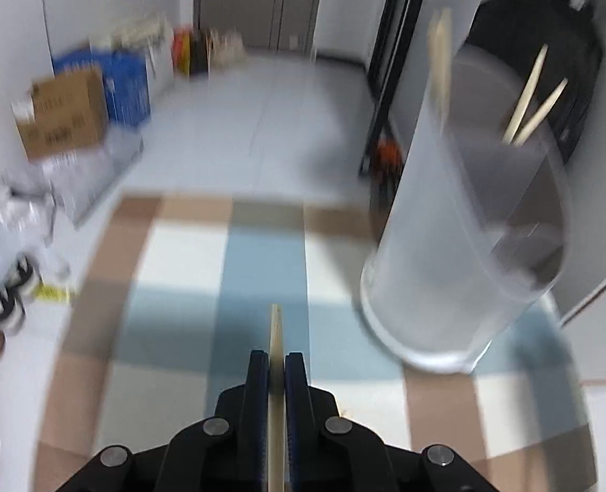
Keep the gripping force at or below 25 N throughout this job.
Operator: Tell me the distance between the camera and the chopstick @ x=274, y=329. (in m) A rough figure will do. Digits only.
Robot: 0.13
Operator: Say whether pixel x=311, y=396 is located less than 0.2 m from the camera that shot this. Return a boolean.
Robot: True
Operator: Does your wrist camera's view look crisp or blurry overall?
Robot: Somewhat blurry
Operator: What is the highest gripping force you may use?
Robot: The highest gripping force I may use is 25 N.
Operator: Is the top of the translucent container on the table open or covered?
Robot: Open at the top
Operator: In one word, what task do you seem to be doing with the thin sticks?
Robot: Sorting
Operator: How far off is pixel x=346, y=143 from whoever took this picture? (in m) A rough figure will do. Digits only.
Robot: 1.29
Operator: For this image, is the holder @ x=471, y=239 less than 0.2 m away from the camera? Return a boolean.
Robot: True
